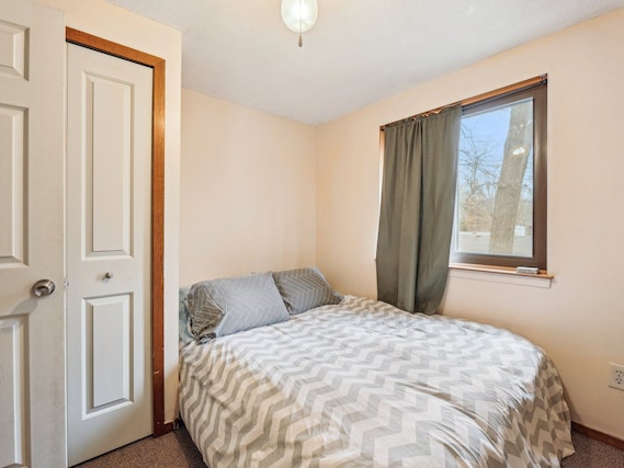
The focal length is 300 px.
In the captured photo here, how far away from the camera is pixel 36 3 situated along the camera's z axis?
1176 millimetres

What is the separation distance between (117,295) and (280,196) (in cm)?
173

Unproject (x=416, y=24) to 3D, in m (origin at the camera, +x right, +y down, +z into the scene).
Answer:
(0.56, -1.14, 1.64)

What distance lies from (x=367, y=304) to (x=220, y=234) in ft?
4.48

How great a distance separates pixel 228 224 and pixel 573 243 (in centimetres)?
238

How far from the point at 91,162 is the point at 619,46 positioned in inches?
106

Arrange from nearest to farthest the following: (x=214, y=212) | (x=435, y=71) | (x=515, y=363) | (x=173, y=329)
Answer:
(x=515, y=363)
(x=173, y=329)
(x=435, y=71)
(x=214, y=212)

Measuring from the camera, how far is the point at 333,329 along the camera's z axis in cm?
192

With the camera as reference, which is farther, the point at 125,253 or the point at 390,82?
the point at 390,82

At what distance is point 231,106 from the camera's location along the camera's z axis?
2613 mm

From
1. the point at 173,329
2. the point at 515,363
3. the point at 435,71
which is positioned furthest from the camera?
the point at 435,71

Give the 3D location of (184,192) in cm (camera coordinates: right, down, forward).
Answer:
(-101, -33, 237)

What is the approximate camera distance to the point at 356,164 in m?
2.82

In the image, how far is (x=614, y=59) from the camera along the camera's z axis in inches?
61.1

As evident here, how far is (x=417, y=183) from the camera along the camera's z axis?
228 centimetres

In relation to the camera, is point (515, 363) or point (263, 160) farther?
point (263, 160)

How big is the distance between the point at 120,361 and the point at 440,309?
206 cm

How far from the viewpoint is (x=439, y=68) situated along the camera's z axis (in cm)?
209

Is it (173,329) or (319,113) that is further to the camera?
(319,113)

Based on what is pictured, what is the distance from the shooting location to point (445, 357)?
4.85 feet

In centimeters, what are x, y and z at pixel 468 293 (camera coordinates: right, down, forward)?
(109, 41, 210)

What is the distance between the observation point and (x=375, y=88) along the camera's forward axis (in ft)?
7.79

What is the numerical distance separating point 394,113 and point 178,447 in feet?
8.86
